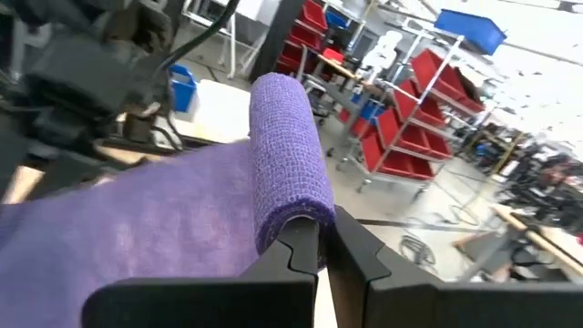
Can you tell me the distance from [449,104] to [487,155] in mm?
2165

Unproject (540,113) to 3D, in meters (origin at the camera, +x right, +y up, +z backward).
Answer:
(3.380, 0.706, -3.975)

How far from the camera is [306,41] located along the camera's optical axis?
423.1 cm

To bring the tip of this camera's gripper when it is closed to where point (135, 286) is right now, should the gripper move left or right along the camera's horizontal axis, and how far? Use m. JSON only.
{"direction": "left", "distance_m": 0.029}

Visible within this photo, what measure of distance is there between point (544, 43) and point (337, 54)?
8.283 ft

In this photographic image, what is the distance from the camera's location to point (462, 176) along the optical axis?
4.794 meters

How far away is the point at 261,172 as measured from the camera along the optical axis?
0.109 m

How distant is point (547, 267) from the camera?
6.572 feet

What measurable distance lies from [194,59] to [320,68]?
76.00 inches

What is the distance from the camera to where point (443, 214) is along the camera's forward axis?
12.130ft

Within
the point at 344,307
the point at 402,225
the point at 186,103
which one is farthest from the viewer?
the point at 402,225

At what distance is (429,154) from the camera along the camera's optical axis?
3.338 metres

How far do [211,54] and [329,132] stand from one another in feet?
7.873

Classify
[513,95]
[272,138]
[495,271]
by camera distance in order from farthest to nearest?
[513,95]
[495,271]
[272,138]

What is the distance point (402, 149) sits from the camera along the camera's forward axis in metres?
3.121

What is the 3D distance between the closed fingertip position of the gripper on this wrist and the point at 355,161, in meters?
3.374

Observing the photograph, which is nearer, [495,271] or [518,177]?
[495,271]

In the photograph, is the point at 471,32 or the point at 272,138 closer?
the point at 272,138

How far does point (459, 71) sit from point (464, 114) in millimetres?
500

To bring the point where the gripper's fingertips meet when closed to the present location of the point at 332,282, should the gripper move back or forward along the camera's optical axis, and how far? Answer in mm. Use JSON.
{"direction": "back", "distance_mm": 23}

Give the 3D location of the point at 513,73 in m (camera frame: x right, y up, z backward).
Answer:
(2.940, 1.226, -3.887)

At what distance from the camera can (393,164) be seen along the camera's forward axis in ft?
10.633

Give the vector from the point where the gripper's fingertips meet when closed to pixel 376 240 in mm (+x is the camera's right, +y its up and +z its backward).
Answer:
(11, -1, 33)

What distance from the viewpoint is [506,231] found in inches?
88.03

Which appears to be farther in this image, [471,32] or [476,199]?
[476,199]

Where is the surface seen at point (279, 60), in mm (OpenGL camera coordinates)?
(-202, 1528, -4296)

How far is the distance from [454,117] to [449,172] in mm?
1776
